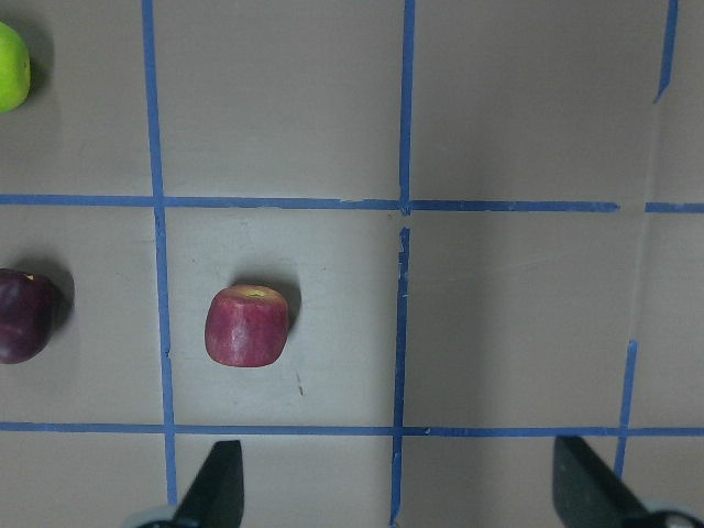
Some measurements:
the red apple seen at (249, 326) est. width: 3 in
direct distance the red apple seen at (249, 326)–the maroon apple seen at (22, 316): 8 in
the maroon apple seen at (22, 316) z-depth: 18 in
